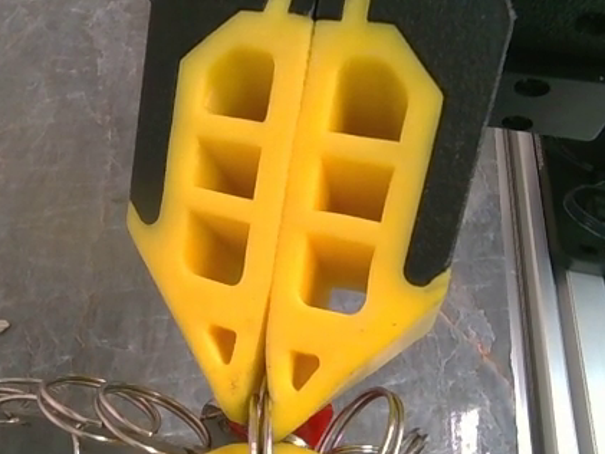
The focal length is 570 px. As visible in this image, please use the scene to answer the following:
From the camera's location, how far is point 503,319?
0.310 meters

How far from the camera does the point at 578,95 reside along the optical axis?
119 mm

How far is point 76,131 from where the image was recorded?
361mm

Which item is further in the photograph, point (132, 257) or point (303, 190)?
point (132, 257)

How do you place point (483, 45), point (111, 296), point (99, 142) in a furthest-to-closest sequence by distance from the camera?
point (99, 142) > point (111, 296) > point (483, 45)

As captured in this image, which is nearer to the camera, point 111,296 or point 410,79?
point 410,79

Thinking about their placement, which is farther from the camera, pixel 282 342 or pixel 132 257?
pixel 132 257

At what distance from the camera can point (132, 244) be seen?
12.22 inches

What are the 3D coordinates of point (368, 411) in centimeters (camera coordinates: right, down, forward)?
(3.1, 8.8, 26.6)

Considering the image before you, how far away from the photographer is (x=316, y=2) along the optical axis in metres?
0.084

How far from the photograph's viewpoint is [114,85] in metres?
0.393

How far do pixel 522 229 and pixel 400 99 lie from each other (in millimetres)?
295

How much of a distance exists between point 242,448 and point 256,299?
23mm

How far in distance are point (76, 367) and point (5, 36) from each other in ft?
0.935

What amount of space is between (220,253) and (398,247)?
33mm

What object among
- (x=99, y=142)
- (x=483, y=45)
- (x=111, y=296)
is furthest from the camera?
(x=99, y=142)

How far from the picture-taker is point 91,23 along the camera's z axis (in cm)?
43.7

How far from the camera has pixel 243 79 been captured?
91mm

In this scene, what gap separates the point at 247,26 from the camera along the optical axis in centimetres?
8.6

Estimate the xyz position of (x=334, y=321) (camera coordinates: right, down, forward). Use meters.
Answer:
(0.005, 0.014, 0.085)

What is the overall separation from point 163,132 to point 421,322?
0.163 ft

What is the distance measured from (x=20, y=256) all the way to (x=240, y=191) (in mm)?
244

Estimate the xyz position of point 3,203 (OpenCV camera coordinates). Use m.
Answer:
(-0.174, -0.014, 0.317)
